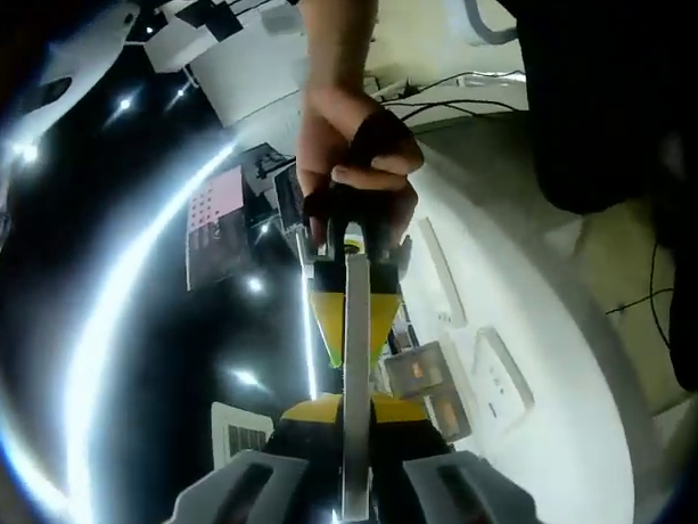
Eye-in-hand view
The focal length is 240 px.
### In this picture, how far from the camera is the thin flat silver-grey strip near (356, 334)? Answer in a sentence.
The thin flat silver-grey strip near (356, 334) is at a depth of 8.7 centimetres.

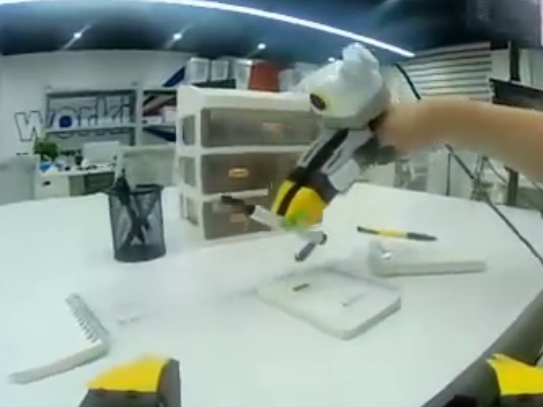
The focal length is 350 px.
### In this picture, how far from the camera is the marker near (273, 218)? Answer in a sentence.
The marker near (273, 218) is at a depth of 34.7 centimetres.

